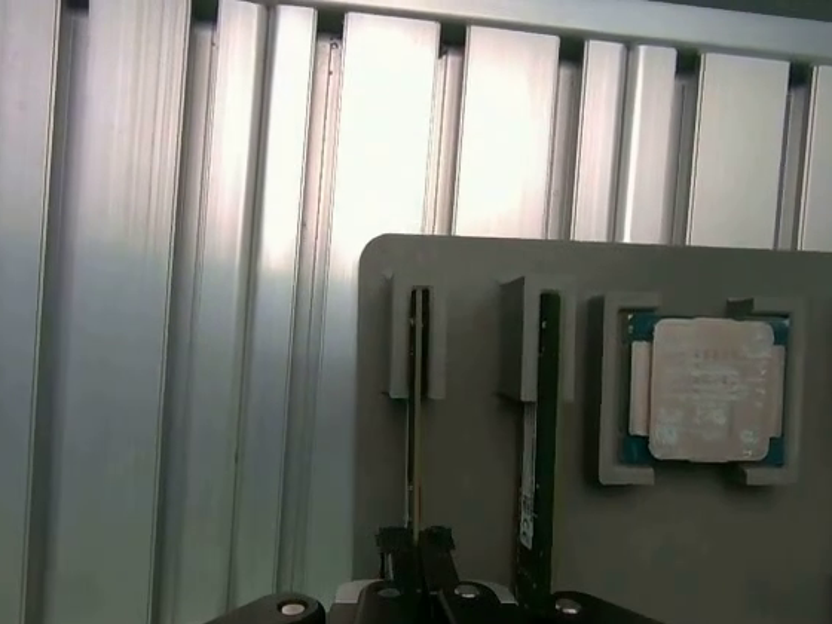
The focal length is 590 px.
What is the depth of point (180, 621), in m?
0.187
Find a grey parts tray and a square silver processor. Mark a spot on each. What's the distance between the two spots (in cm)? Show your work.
Grey parts tray: at (731, 553), depth ~ 19.0 cm
Square silver processor: at (710, 409), depth ~ 17.5 cm
Offset across the image ~ 5.1 cm
Depth offset = 19.0 - 17.5 = 1.5 cm
Distance = sqrt(offset across the image**2 + depth offset**2) = sqrt(5.1**2 + 1.5**2) = 5.3 cm
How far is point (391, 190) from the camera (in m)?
0.189
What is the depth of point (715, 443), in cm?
17.6
